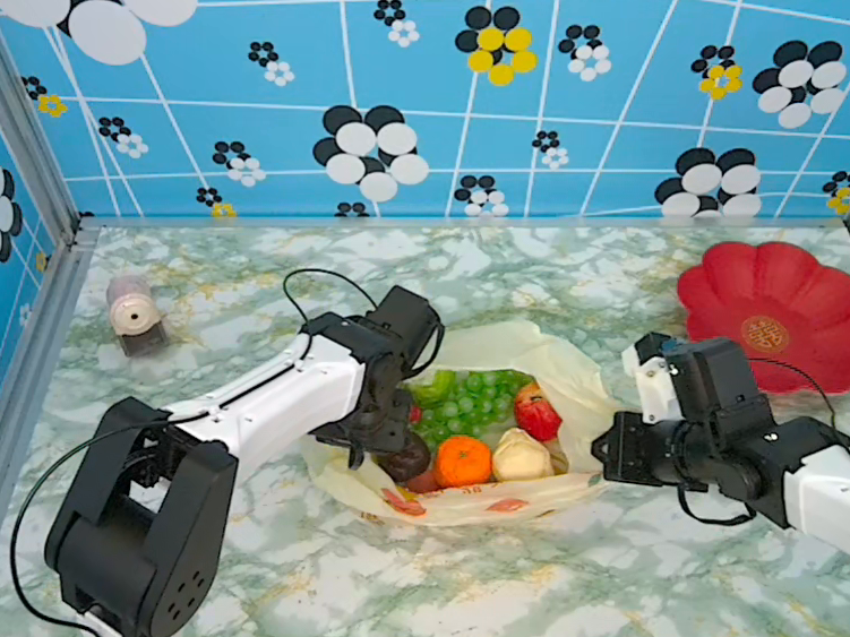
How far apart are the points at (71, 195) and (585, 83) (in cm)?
75.5
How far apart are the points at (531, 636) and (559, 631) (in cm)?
3.1
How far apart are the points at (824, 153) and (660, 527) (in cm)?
59.9
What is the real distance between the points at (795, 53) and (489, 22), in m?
0.389
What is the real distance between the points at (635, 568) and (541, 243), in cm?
48.4
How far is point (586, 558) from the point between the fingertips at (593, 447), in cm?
12.7
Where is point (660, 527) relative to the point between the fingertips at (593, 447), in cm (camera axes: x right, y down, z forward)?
8.3, 9.7, 4.0
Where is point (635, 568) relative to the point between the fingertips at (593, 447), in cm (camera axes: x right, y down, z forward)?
4.8, 13.3, 1.2
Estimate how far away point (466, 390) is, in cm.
99.0
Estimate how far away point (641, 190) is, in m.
1.237
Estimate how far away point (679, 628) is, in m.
0.866
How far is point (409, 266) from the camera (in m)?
1.176
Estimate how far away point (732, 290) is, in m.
1.142
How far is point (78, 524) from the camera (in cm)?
51.8
